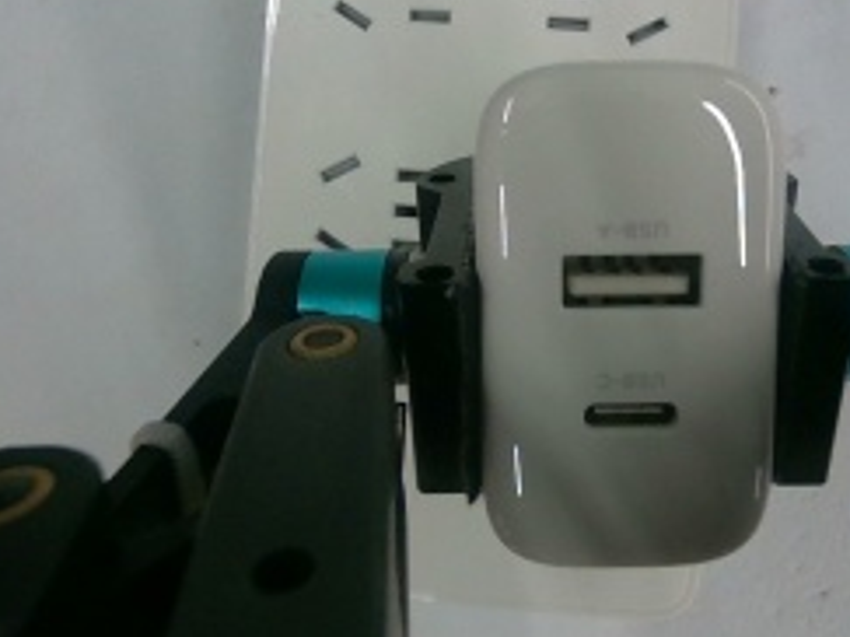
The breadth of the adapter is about 34 millimetres.
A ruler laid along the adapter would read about 60 millimetres.
